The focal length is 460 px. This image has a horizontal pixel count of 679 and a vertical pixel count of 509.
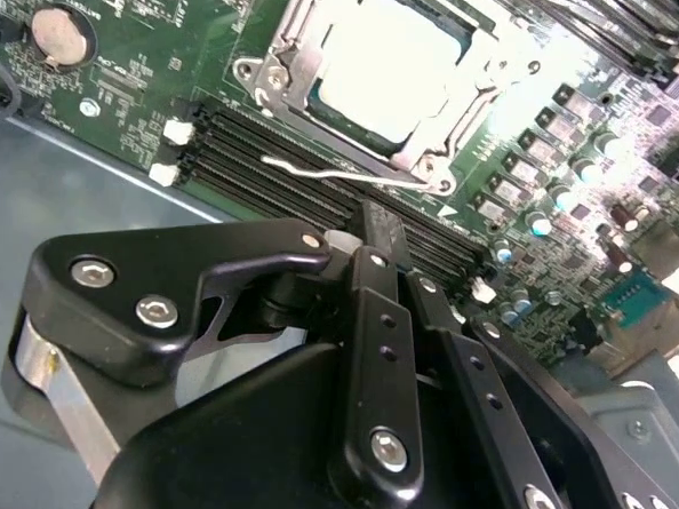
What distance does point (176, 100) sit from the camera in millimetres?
169

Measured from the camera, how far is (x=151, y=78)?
0.181m

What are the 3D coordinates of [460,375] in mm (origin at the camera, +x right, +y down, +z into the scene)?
(23, 23, 86)

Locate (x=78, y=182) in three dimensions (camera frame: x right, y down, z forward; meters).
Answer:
(-0.105, -0.029, 0.181)

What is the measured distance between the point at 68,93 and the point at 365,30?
0.125 metres

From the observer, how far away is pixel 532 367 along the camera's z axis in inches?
4.30

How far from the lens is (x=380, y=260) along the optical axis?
122mm

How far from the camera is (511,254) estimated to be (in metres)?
0.210

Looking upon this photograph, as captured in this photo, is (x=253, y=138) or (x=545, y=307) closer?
(x=253, y=138)

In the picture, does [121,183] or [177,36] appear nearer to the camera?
[177,36]

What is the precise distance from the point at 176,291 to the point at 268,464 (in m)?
0.034

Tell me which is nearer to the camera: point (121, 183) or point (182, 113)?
point (182, 113)

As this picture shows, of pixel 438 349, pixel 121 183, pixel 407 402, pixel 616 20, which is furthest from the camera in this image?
pixel 121 183

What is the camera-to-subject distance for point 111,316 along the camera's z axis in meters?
0.068

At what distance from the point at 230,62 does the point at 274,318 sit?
0.377 feet

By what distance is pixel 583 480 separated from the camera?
0.083 metres

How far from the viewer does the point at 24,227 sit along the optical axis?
0.152 m

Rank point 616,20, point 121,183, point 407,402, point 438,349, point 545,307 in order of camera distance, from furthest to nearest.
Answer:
point 545,307 → point 121,183 → point 616,20 → point 438,349 → point 407,402

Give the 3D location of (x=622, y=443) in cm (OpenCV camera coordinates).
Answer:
(10.8, 7.2, 17.1)

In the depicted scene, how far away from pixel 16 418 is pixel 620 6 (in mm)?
218

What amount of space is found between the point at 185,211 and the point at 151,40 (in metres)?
0.069

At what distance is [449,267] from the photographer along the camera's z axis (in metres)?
0.215

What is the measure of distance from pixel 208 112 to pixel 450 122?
0.093 m
